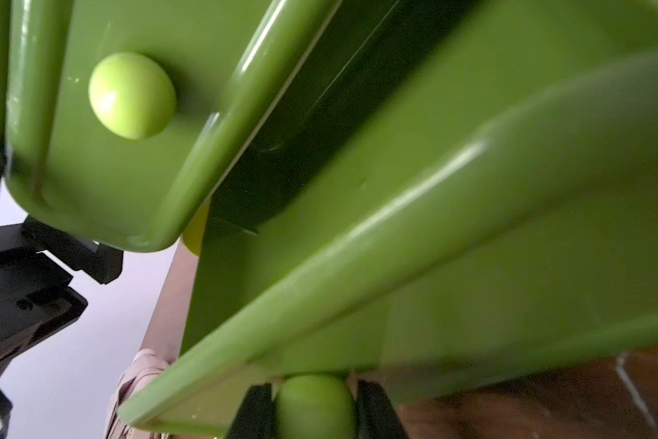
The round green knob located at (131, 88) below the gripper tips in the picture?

No.

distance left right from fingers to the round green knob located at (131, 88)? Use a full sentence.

To be in line with the round green knob located at (131, 88), the fingertips should slide 4.4 centimetres left.

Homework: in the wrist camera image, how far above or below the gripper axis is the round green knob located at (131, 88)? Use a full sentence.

In the gripper's frame, the round green knob located at (131, 88) sits relative to its pointing line, up or down, at 7.4 centimetres up.

